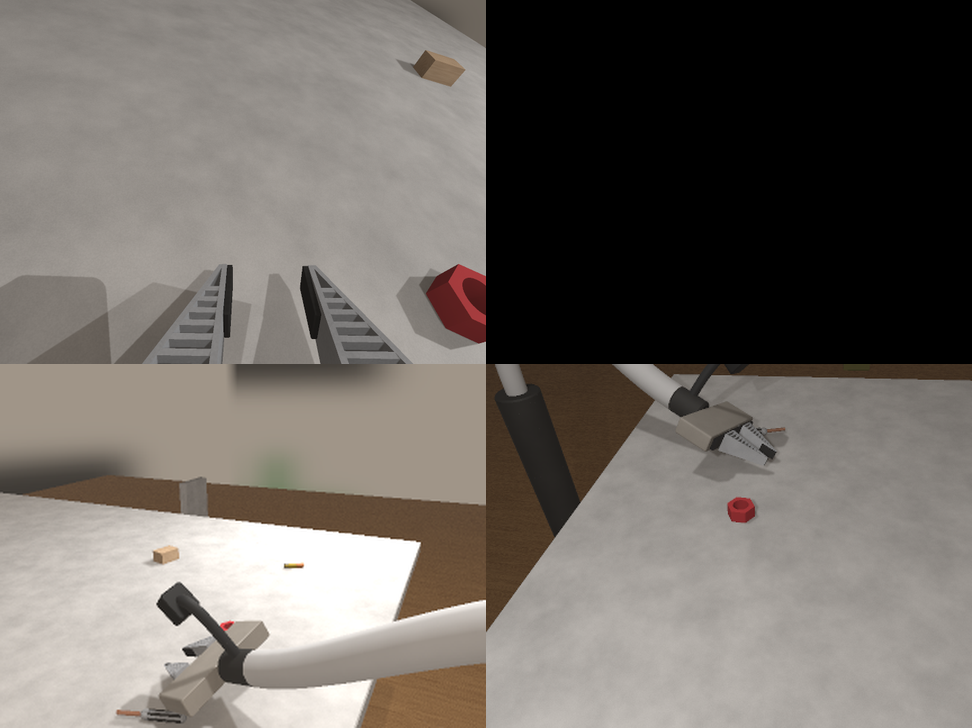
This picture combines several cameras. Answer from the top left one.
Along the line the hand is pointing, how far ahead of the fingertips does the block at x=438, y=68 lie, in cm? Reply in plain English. Moving straight along its axis, the tool tip reaches the level of the block at x=438, y=68 after 34.5 centimeters.
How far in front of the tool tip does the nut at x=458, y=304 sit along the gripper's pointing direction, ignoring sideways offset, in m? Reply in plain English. Counting only the direction the gripper points, the nut at x=458, y=304 is ahead of the jaw tips by 0.011 meters.
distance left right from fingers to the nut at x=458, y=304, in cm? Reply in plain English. Lining my fingers up with the nut at x=458, y=304 takes a sideways move of 9.9 centimeters right.
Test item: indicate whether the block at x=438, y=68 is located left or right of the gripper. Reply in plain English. From the hand's current position, the block at x=438, y=68 is to the right.
